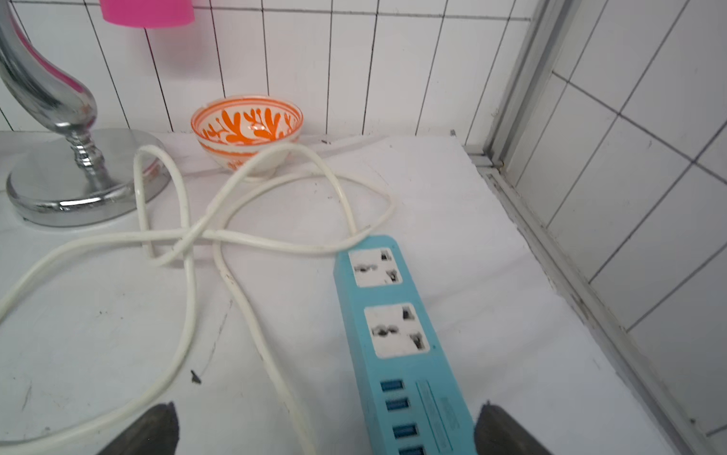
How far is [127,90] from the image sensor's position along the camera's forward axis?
0.371 meters

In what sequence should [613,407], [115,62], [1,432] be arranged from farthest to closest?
[115,62] > [613,407] > [1,432]

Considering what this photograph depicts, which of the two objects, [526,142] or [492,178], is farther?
[492,178]

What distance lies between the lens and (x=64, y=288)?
22.2cm

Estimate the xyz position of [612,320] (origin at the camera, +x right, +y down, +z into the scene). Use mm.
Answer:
(215, 77, 306)

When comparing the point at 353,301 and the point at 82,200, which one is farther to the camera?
the point at 82,200

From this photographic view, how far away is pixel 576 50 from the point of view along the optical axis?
1.146 feet

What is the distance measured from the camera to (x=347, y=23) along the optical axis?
1.194 feet

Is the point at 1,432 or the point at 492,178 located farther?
the point at 492,178

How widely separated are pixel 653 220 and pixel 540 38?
213 millimetres

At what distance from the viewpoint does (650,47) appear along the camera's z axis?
28.6cm

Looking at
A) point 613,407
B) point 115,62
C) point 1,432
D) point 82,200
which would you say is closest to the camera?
point 1,432

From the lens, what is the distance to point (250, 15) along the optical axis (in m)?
0.346

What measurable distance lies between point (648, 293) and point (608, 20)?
0.225m

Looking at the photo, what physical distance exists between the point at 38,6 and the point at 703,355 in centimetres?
64.8

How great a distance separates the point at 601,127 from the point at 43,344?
0.476 meters

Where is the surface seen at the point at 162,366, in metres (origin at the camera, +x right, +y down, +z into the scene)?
(-0.130, 0.084, 0.191)

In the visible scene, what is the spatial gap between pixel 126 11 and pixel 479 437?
0.372 m

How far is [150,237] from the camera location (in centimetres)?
24.2

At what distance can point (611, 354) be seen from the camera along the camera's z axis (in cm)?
28.3

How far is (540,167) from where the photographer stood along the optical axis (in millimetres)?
389

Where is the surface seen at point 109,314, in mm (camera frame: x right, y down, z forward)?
(-186, 59, 212)

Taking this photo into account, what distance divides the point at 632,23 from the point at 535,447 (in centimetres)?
35.3
